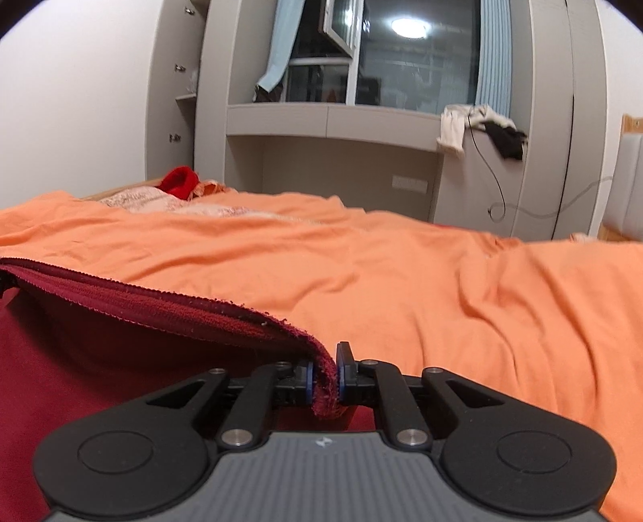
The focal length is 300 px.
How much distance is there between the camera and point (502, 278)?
0.38 metres

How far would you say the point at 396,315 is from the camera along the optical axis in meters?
0.29

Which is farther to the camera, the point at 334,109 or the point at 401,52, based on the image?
the point at 401,52

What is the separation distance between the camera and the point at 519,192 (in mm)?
1347

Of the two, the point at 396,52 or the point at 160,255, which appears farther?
the point at 396,52

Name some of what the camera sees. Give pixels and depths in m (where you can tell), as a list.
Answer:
- pale patterned cloth (140, 200): 0.854 m
- orange bedsheet (442, 281): 0.390 m
- garment (120, 321)

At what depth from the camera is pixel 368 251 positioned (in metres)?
0.46

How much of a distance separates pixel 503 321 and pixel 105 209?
85.8 cm

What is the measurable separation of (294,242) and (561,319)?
0.39m

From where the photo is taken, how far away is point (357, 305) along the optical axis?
0.32m

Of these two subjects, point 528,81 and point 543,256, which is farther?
point 528,81

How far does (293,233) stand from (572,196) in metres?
1.69

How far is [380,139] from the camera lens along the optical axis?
4.917 ft

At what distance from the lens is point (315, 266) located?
408 mm

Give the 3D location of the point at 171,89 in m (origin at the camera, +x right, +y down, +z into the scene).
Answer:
(-1.142, -1.397, 1.653)

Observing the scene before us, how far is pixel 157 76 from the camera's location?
4.873 feet

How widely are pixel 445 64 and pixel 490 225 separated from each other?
59.96 inches

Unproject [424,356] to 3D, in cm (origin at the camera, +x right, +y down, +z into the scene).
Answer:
(8.2, 6.5, 23.3)
